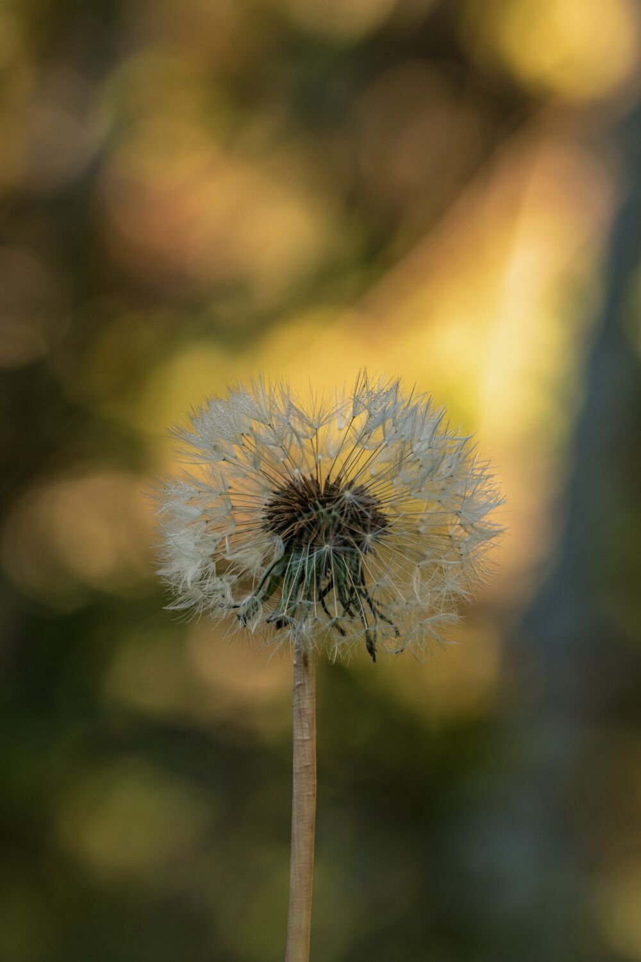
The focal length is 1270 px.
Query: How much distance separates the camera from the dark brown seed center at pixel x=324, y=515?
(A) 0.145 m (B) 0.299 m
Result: (A) 0.145 m
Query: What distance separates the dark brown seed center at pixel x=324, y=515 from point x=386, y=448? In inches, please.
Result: 0.5 in
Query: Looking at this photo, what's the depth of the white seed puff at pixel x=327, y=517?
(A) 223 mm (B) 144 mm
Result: (B) 144 mm
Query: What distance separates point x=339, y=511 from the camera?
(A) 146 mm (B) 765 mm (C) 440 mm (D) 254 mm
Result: (A) 146 mm
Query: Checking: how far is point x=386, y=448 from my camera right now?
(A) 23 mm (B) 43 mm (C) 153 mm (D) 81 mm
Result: (C) 153 mm
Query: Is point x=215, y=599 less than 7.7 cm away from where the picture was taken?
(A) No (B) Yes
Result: (A) No
